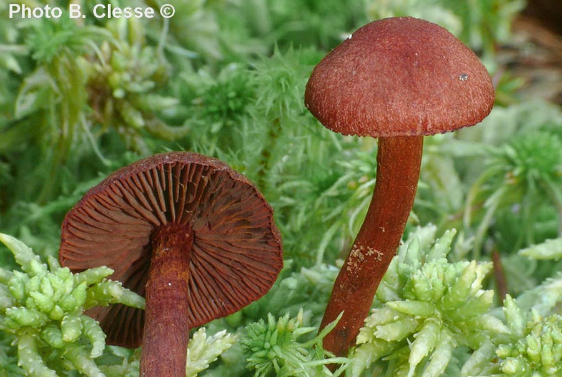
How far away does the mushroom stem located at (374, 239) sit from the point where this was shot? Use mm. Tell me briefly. 150 mm, roughly.
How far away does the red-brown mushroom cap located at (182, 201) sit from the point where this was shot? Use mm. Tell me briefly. 152 mm, roughly.
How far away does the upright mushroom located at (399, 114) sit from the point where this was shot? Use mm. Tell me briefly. 130 mm, roughly.
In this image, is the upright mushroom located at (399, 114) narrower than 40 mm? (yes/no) Yes.
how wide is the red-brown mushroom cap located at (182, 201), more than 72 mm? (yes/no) No.
